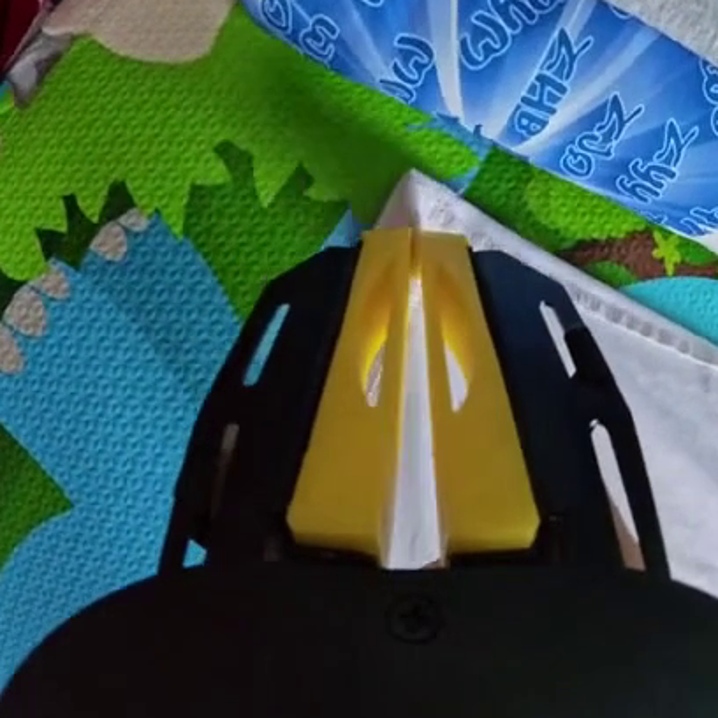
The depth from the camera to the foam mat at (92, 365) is 28 centimetres.
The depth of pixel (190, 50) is 26 centimetres.
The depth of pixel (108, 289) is 27 centimetres.
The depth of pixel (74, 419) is 28 centimetres.
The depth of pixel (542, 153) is 23 centimetres.
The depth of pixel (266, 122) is 27 centimetres.
